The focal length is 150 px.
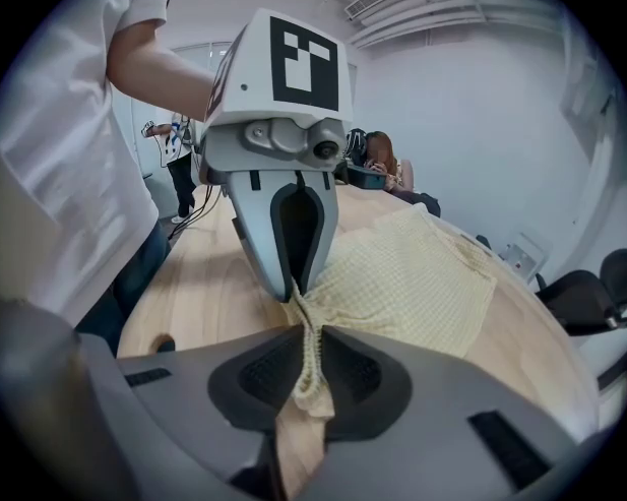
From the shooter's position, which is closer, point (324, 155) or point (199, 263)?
point (324, 155)

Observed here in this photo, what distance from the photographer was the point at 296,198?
0.423 feet

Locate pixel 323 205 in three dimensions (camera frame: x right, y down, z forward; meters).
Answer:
(0.009, -0.038, 0.128)

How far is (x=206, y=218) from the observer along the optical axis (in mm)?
270

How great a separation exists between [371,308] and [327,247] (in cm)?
7.9

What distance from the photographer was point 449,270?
0.650 ft

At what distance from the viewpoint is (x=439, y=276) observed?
0.609ft

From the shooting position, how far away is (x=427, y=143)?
1354 millimetres

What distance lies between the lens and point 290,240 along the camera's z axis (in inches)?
5.63

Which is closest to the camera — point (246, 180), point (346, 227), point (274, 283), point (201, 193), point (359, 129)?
point (246, 180)

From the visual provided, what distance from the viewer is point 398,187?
3.109 ft

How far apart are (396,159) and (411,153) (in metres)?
0.980

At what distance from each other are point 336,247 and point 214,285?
15.8 cm

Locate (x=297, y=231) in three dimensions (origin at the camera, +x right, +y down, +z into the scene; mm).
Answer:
(-15, -18, 142)

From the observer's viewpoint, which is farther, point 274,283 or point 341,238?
point 341,238

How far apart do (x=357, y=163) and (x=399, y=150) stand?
1.305 meters

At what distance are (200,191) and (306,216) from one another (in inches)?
19.43

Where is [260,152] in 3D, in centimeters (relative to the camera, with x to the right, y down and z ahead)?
(-3.2, -6.0, 8.1)

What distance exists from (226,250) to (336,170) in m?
0.521

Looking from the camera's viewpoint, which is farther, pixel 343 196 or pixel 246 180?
pixel 343 196

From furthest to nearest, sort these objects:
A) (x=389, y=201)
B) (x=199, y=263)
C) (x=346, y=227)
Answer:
(x=389, y=201)
(x=346, y=227)
(x=199, y=263)

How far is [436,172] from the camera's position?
1375 mm

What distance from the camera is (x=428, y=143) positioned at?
4.408 feet
